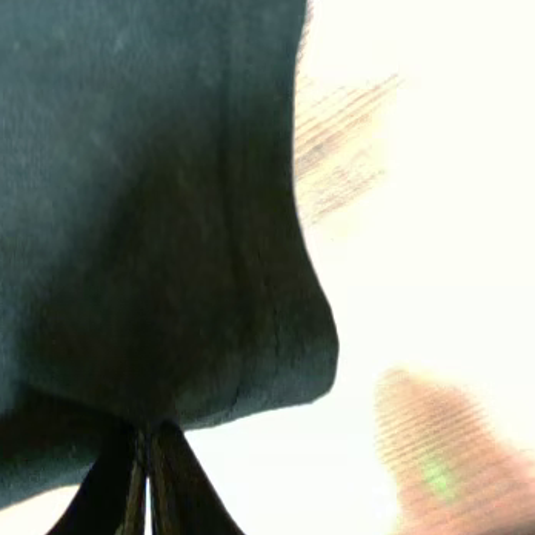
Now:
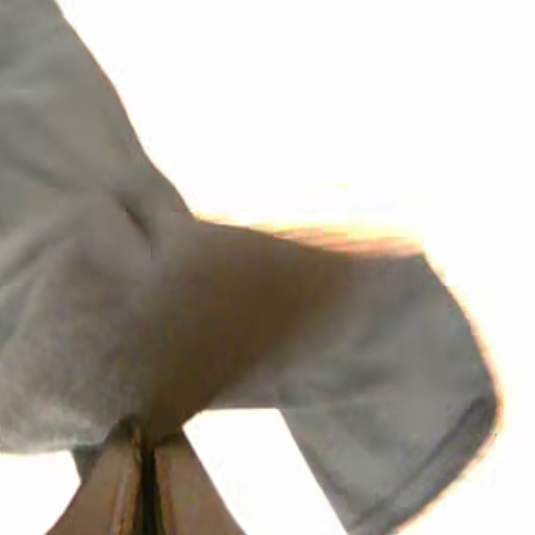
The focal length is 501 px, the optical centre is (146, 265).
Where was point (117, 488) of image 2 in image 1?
on the gripper
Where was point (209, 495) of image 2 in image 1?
on the gripper
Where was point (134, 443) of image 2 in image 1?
on the gripper
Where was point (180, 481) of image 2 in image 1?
on the gripper
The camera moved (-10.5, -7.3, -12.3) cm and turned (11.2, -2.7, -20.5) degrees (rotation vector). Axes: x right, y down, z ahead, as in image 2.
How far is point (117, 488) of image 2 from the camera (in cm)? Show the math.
Same point in image 1: it moves with the camera, so can't triangulate
Depth by eye ≈ 6.6 cm
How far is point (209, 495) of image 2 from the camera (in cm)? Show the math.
Same point in image 1: it moves with the camera, so can't triangulate
Depth by eye ≈ 6.4 cm
